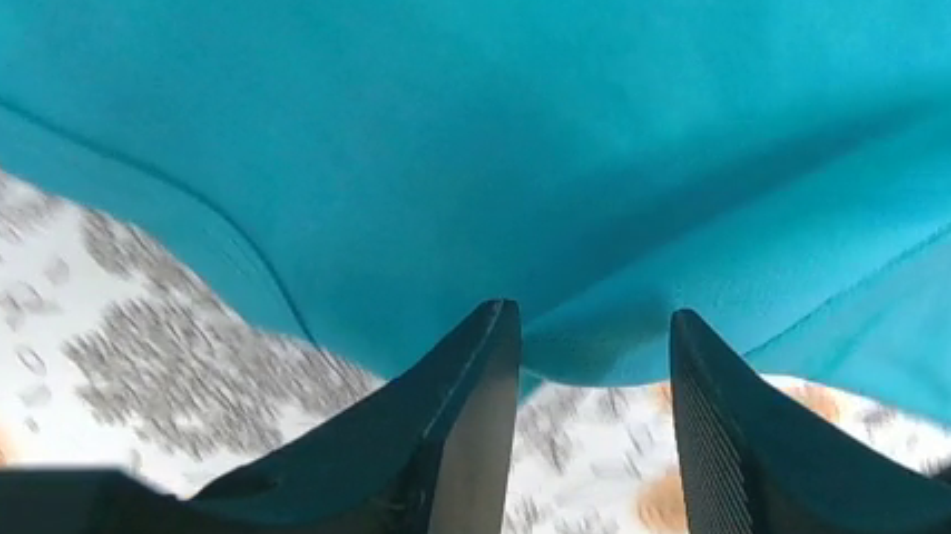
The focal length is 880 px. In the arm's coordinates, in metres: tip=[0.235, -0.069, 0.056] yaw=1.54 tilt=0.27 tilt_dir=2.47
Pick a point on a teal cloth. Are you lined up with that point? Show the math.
Teal cloth: at (863, 18)
Spot straight below the gripper: (554, 176)
Offset right in the picture: about 0.062 m
Offset up in the picture: about 0.032 m
Picture right, in the arm's axes = (cos(yaw), sin(yaw)) = (cos(1.54), sin(1.54)) = (0.031, 1.000)
Picture up, in the arm's axes = (-sin(yaw), cos(yaw)) = (-1.000, 0.031)
Move = offset right * picture right + offset up * picture up = 0.062 * (0.031, 1.000) + 0.032 * (-1.000, 0.031) = (-0.030, 0.063) m
Goal = tip + move = (0.235, -0.069) + (-0.030, 0.063) = (0.205, -0.006) m
Distance to move = sqrt((-0.030)^2 + 0.063^2) = 0.070 m
Lined up (within 0.02 m)? 0.070 >= 0.02, so no
